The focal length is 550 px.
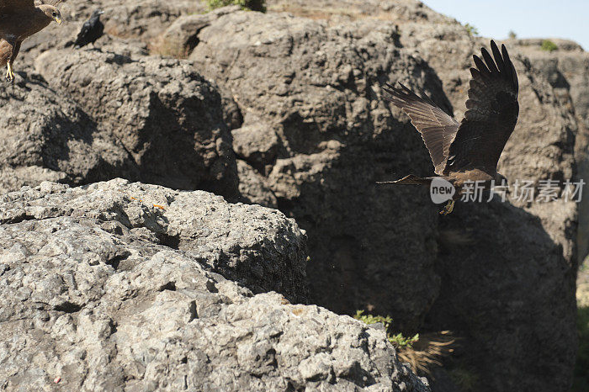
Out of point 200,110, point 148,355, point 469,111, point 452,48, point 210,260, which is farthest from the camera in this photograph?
point 452,48

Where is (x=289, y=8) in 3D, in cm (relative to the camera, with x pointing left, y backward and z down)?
(10, -1106, -380)

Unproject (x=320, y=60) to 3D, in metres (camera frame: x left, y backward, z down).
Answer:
(-0.37, -7.91, -1.96)

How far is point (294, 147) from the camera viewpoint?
25.9ft

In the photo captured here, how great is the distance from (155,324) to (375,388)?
1067 mm

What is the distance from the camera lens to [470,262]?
32.4ft

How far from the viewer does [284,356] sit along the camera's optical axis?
2.50m

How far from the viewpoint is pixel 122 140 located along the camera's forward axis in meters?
6.22

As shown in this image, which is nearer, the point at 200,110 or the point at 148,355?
the point at 148,355

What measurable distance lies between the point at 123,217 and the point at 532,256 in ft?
27.3

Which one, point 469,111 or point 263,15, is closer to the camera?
point 469,111

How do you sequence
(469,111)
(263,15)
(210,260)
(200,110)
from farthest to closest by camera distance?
(263,15), (200,110), (469,111), (210,260)

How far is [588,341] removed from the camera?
591 inches

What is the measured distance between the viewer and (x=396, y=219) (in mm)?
8408

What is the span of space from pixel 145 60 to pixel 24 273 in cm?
452

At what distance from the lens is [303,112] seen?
7790mm

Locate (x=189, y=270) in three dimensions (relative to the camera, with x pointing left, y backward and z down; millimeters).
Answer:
(558, -2899, 396)

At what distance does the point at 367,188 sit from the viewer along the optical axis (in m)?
8.27

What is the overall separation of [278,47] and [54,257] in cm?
575

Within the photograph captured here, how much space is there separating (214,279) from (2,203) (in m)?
1.72

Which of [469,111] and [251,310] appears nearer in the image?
[251,310]

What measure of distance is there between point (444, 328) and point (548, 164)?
3960mm

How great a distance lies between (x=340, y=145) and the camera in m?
7.92
